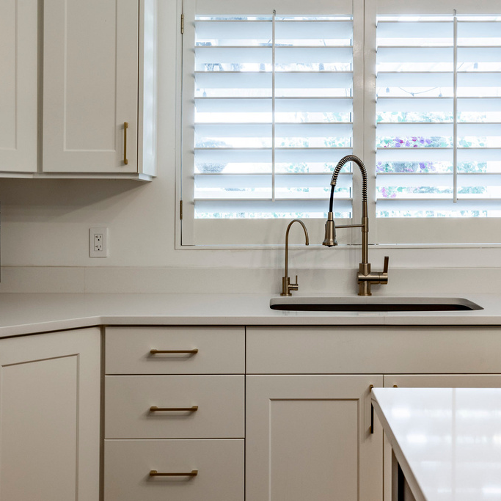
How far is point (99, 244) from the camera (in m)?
2.31
